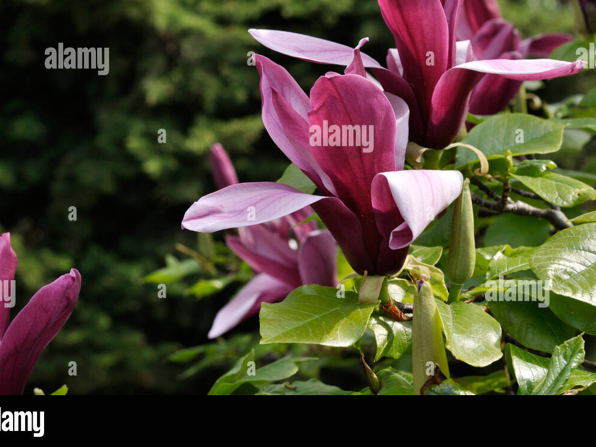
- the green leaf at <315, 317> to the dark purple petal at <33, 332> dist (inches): 5.6
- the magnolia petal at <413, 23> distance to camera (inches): 18.3
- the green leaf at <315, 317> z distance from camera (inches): 17.0
